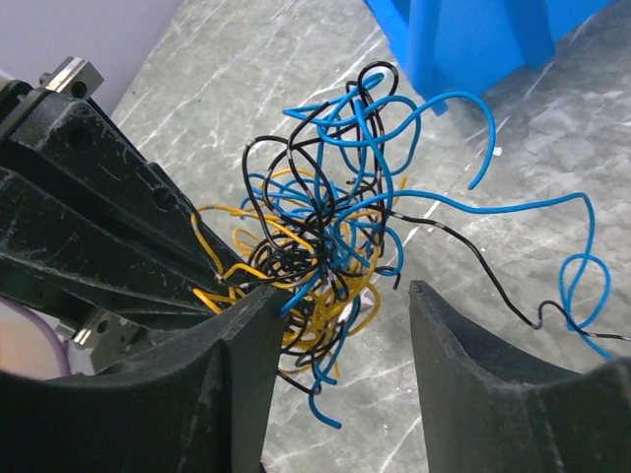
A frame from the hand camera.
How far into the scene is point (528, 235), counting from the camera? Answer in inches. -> About 8.7in.
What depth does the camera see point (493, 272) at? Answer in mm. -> 228mm from the camera.
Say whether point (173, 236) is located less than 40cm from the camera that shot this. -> yes
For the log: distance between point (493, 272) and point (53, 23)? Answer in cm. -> I get 61.5cm.
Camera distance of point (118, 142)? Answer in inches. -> Approximately 5.9in.
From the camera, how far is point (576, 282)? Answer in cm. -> 19.9cm or so.
